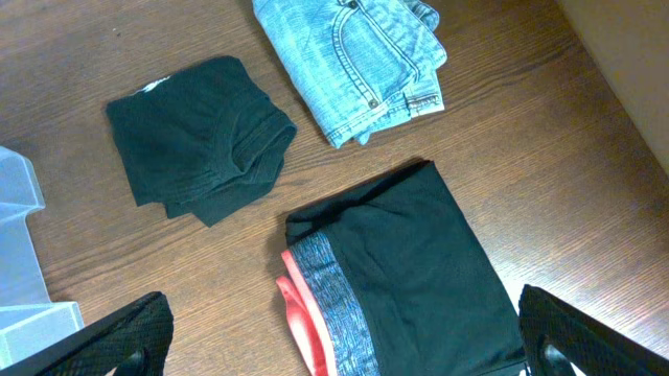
Query: Relative to the gripper's current aim, how far over and up or down is the blue garment seen at (361, 51)? No need to be exact.
Result: Jog 0.03 m right and 0.05 m up.
Query: How far does the TCP still need to travel forward to reach the level of the black garment seen at (412, 259)? No need to be exact.
Result: 0.21 m in the pointing direction.
Query: What side-to-side motion aligns the claw with the black garment seen at (412, 259)? No need to be exact.
Result: My estimate is 0.08 m right.
Query: With 0.23 m more along my pointing direction, would I still be short of the blue garment seen at (361, 51)?
Result: yes
